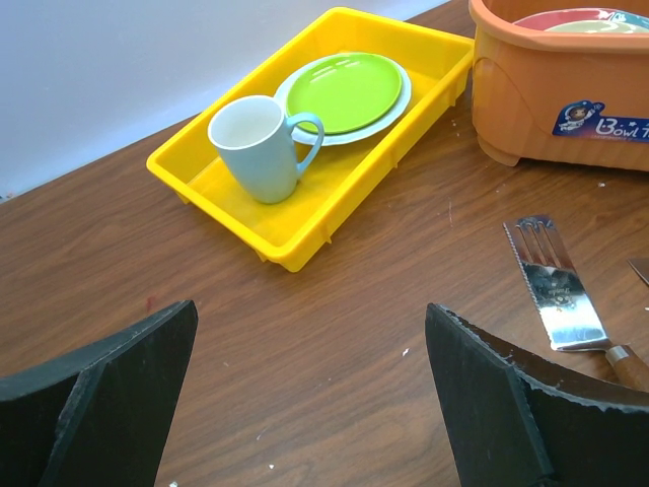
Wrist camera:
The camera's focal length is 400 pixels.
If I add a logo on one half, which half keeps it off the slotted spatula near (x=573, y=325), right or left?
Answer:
left
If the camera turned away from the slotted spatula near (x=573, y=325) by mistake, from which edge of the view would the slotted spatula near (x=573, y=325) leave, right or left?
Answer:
right
